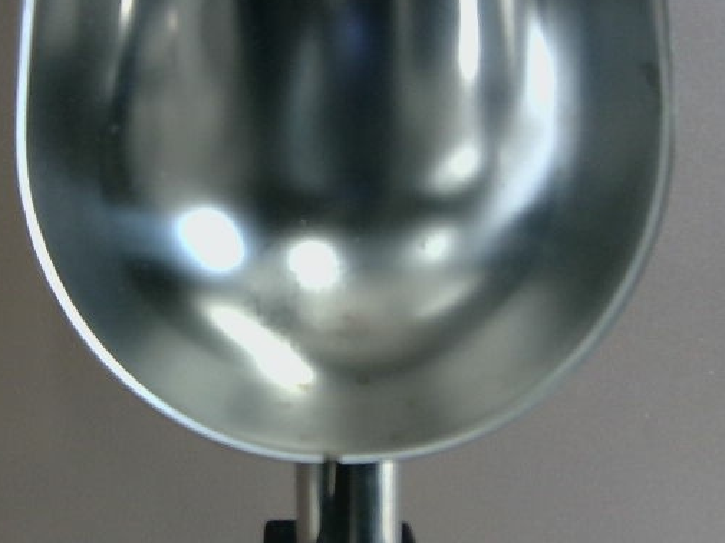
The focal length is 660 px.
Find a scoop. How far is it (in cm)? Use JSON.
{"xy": [343, 111], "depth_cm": 14.1}
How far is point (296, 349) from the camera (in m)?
0.130
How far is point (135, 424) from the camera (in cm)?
22.0
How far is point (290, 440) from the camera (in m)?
0.114
